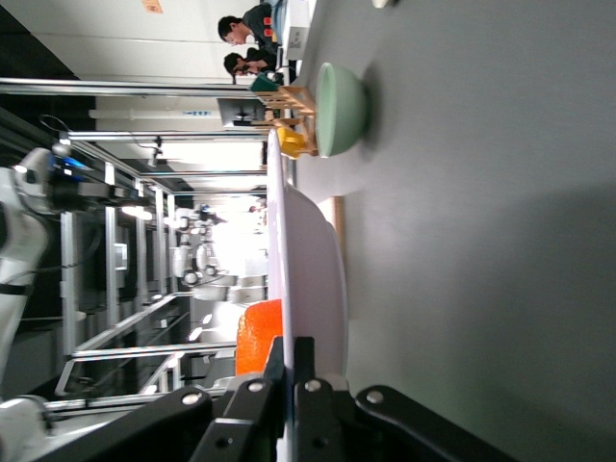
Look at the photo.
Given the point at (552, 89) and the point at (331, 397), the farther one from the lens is the point at (552, 89).
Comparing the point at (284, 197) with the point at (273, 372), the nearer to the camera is the point at (273, 372).
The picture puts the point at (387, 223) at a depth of 45.7 centimeters.
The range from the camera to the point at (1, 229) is 71.1 centimeters.
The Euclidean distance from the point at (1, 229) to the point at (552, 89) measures 89.2 centimeters.
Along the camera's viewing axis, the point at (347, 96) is 48.8 centimeters out.
